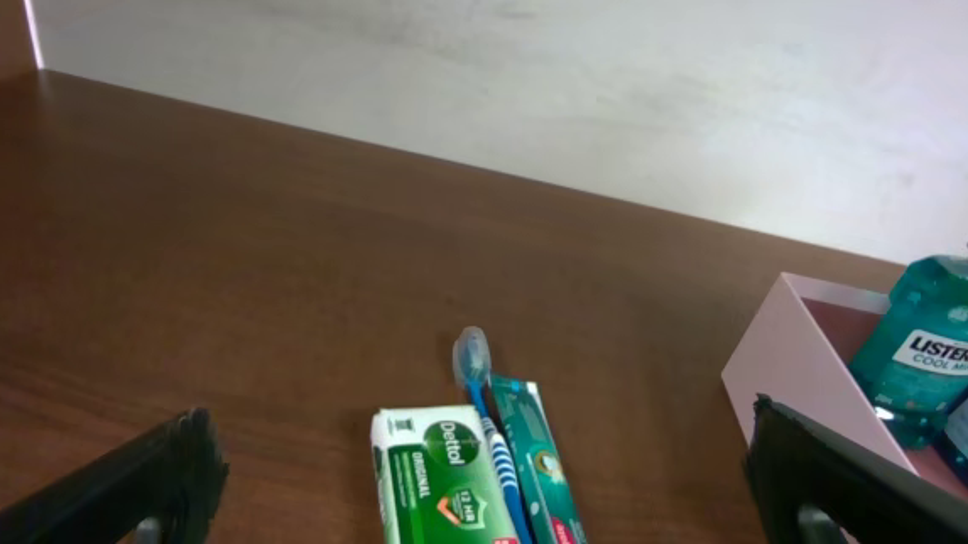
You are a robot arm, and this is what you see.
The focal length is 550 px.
(1) For the teal mouthwash bottle at (955, 318) to switch to the other side of the gripper, must it move left or right in the camera's view?
Solution: Left.
(2) Which direction, left or right as seen in the image, should the teal mouthwash bottle at (955, 318) be nudged to get it farther from the teal toothpaste tube at (546, 492)?
Solution: Right.
(3) If this photo were rotated 180 degrees, which would then sit nearer the bottom edge, the teal toothpaste tube at (546, 492) or the teal mouthwash bottle at (955, 318)?
Solution: The teal mouthwash bottle.
(4) Compared with the teal toothpaste tube at (546, 492), does the teal mouthwash bottle at (955, 318) have more room between it and the photo's bottom edge?
Solution: Yes.
